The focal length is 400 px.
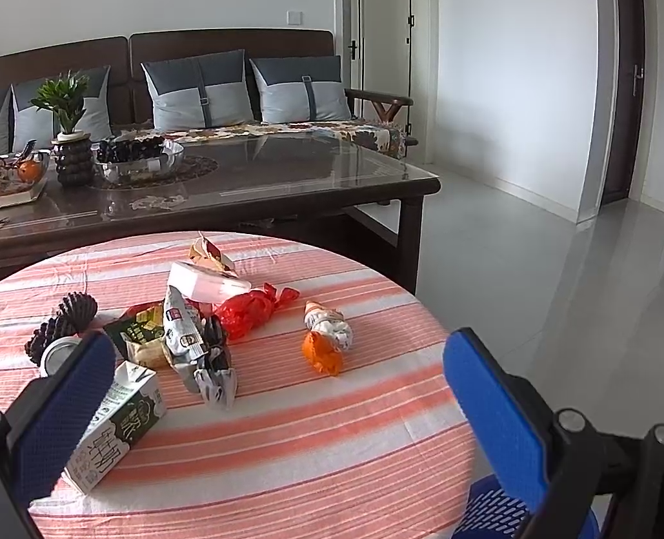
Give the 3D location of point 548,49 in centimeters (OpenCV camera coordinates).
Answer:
(142.2, -130.6, 195.1)

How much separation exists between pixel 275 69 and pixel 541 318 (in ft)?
6.241

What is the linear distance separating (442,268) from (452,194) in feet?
3.537

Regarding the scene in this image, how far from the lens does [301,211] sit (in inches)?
31.95

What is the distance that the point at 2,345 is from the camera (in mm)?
356

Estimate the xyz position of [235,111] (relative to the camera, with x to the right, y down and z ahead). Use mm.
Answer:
(-522, -874, 2037)

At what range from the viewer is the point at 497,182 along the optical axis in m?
2.675

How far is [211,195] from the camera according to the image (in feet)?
2.560

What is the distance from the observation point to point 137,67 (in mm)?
1813

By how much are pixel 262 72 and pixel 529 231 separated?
5.855ft

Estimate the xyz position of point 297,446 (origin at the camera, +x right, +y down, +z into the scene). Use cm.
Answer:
(-2.5, 15.1, 31.3)

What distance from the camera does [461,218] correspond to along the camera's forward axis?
7.079 ft

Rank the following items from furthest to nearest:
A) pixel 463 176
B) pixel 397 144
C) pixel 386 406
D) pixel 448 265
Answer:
pixel 463 176
pixel 397 144
pixel 448 265
pixel 386 406

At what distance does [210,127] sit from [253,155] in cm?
103.7

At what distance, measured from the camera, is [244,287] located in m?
0.474

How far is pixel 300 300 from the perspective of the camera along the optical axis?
0.519m

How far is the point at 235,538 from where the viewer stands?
22.9cm

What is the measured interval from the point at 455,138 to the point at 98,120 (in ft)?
8.339

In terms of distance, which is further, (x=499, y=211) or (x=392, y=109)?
(x=499, y=211)

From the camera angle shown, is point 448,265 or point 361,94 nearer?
point 448,265

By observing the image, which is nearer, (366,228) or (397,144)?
(366,228)

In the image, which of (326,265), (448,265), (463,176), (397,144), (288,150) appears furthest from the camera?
(463,176)

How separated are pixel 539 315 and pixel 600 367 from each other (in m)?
0.331
